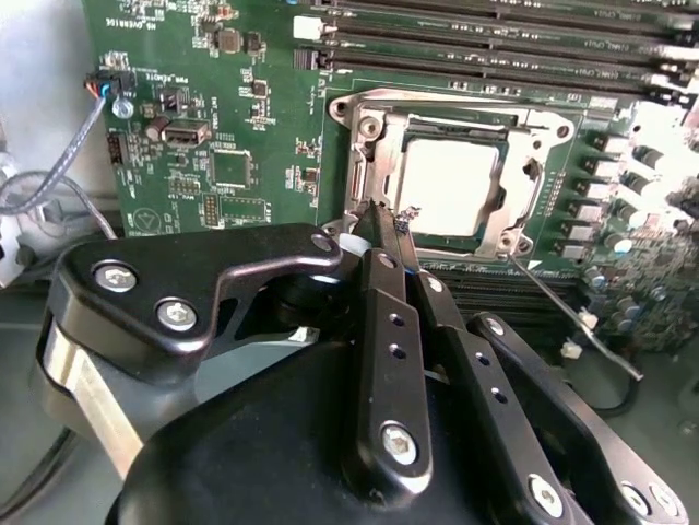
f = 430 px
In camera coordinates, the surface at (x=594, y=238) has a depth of 209 millimeters.
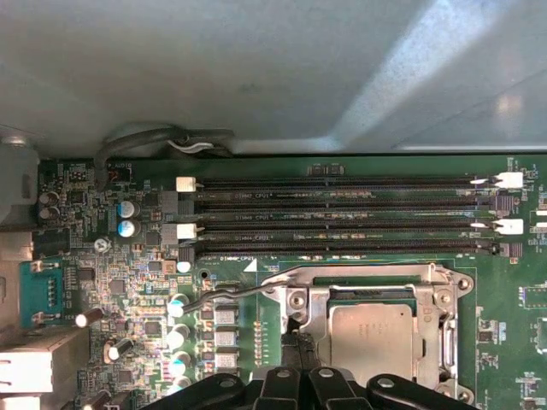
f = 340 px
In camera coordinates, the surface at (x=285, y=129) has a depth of 136 millimeters.
